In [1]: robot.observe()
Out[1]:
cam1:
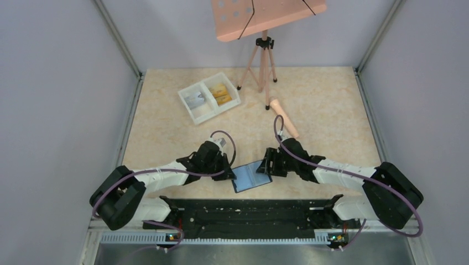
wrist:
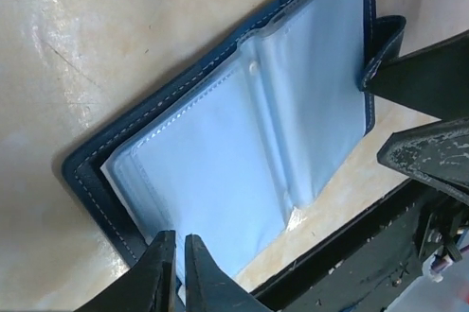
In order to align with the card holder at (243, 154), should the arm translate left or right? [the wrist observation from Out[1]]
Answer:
right
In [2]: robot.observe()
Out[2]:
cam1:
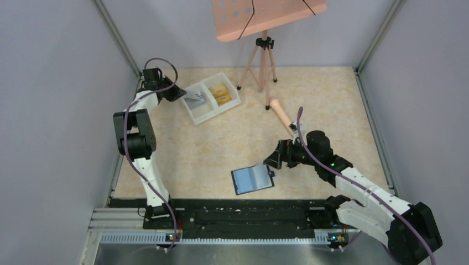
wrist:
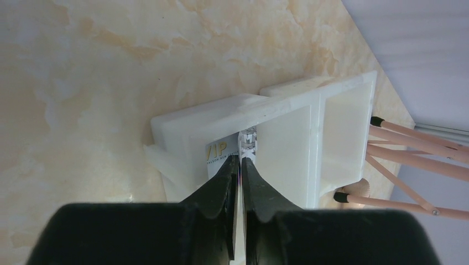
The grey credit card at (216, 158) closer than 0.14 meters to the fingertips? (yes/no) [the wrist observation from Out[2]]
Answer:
yes
